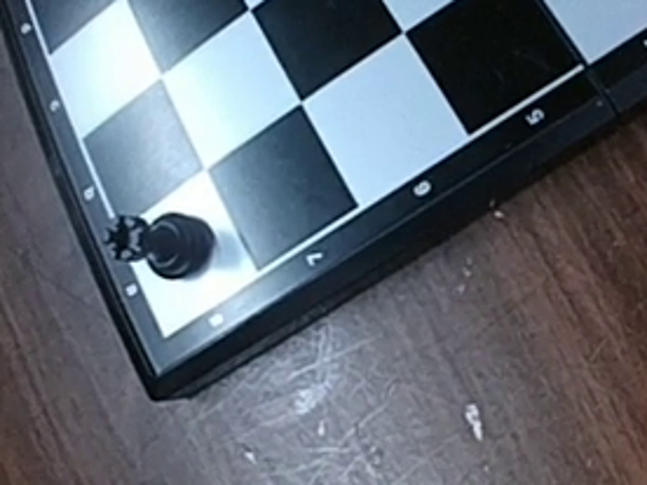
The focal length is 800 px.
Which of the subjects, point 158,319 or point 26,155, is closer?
point 158,319

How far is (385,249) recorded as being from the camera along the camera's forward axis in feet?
0.627

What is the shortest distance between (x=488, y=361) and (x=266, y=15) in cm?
10.7

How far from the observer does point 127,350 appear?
21.5 centimetres

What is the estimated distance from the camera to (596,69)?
6.85 inches

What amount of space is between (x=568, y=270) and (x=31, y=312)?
6.63 inches

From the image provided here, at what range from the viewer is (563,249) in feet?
0.623

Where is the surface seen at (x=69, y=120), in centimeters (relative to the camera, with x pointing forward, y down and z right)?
(22.8, -3.5, -7.6)

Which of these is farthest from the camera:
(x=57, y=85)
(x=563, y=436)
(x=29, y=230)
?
(x=29, y=230)

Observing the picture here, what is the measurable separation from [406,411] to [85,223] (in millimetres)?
104

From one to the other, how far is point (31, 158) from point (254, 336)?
10.9cm

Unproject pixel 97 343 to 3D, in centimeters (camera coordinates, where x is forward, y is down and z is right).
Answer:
(23.9, 3.1, -7.0)

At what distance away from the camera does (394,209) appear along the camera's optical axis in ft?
0.623

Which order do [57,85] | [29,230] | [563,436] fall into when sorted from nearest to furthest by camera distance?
1. [563,436]
2. [57,85]
3. [29,230]

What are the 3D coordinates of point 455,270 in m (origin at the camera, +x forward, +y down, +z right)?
(0.199, 0.007, 0.033)

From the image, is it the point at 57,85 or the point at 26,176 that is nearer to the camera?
the point at 57,85

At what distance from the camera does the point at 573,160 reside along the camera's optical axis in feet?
0.624

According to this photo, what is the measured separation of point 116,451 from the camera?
0.234 metres

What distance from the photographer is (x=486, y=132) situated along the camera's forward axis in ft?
0.599

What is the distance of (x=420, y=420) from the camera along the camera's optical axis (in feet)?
0.658

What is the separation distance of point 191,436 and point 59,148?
93mm

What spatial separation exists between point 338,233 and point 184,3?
81 mm
